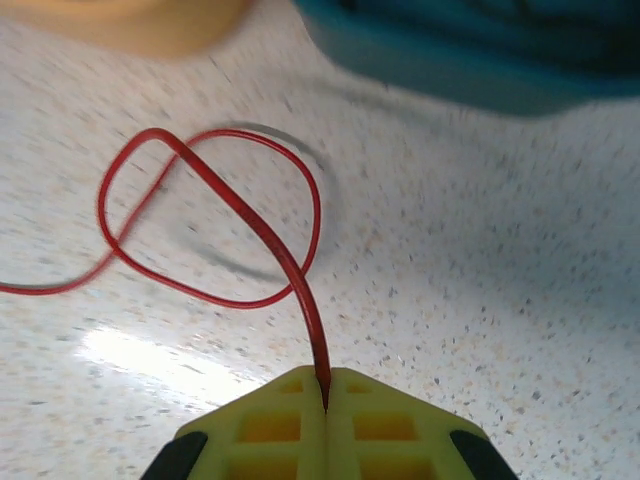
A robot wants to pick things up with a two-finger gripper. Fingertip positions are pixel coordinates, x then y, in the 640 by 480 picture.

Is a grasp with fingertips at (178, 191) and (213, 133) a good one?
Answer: Yes

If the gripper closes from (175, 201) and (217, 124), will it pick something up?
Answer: Yes

